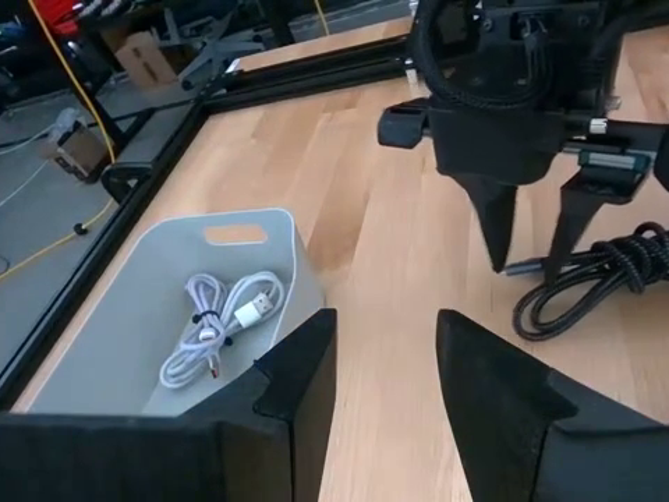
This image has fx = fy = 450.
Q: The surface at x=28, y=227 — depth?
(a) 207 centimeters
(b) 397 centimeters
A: (a)
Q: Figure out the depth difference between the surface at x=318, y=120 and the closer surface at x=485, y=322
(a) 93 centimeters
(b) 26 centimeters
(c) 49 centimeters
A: (b)
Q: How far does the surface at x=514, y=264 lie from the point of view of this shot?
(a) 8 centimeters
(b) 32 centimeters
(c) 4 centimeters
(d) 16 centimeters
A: (b)
